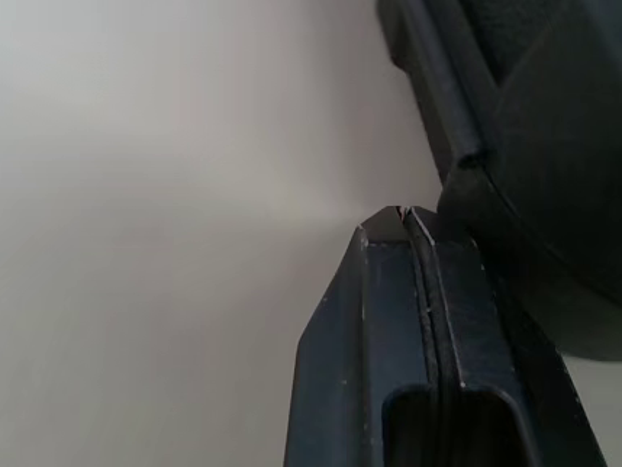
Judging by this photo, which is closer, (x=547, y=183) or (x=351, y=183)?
(x=547, y=183)

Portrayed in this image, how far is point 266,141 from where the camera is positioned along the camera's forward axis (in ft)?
0.35

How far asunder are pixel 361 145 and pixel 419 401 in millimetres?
60

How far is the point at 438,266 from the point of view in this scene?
2.72 inches

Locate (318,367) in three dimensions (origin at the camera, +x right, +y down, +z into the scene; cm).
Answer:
(0.1, 1.4, 6.2)

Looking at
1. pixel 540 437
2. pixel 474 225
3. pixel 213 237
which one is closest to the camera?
pixel 540 437

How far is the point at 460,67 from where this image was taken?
7.8 centimetres

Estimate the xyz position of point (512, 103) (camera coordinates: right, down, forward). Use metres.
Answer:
(0.023, -0.015, 0.064)

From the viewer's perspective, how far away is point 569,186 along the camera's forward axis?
0.196 ft

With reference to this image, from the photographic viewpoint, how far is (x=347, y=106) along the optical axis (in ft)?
0.36

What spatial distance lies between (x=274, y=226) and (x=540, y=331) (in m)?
0.05

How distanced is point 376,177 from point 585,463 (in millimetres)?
62

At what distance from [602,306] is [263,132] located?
66 mm

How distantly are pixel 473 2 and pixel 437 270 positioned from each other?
39 mm

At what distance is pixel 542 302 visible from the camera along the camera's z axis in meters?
0.07

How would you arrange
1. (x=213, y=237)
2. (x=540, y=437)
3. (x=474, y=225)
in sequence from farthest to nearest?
(x=213, y=237) → (x=474, y=225) → (x=540, y=437)

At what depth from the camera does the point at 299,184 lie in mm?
104

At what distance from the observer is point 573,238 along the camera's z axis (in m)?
0.06

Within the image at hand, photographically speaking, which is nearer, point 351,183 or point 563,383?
point 563,383

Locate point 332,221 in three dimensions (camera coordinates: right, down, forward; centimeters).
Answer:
(0.4, -0.2, 10.1)

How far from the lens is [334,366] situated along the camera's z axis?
0.06m

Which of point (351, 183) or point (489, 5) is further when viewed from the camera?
point (351, 183)
